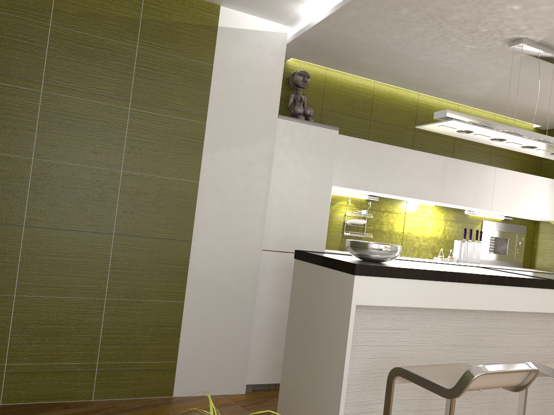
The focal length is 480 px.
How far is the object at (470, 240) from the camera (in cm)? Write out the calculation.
Endpoints: (471, 228), (468, 254)
Real size ≈ 25.8 cm
Size in the image = sqrt((471 - 468)^2 + (254 - 228)^2) = 26 px
Distance from the camera = focal length * real size / size in the image = 480 * 25.8 / 26 = 476.3 cm
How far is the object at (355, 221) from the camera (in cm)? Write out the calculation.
Endpoints: (345, 221), (366, 221)
Real size ≈ 18.6 cm
Size in the image = 366 - 345 = 21 px
Distance from the camera = focal length * real size / size in the image = 480 * 18.6 / 21 = 425.1 cm
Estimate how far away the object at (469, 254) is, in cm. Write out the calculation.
Endpoints: (452, 253), (480, 253)
Real size ≈ 27.7 cm
Size in the image = 480 - 452 = 28 px
Distance from the camera = focal length * real size / size in the image = 480 * 27.7 / 28 = 474.9 cm
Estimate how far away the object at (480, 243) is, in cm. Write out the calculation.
Endpoints: (481, 229), (478, 253)
Real size ≈ 23.7 cm
Size in the image = sqrt((481 - 478)^2 + (253 - 229)^2) = 24 px
Distance from the camera = focal length * real size / size in the image = 480 * 23.7 / 24 = 474.0 cm
